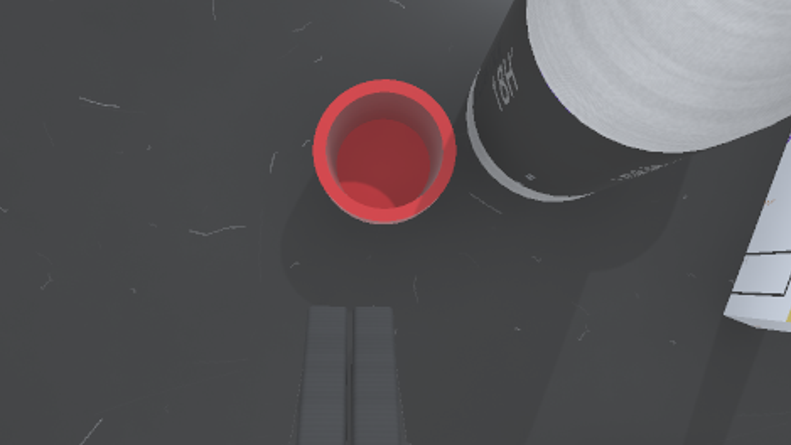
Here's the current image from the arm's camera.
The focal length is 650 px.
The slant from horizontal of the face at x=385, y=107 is 86°.
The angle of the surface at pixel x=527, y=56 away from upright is 0°.
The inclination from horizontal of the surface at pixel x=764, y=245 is 90°.
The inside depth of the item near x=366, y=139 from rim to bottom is 2.8 cm.
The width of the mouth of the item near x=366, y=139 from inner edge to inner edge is 3.6 cm.
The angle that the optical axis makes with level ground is 85°.
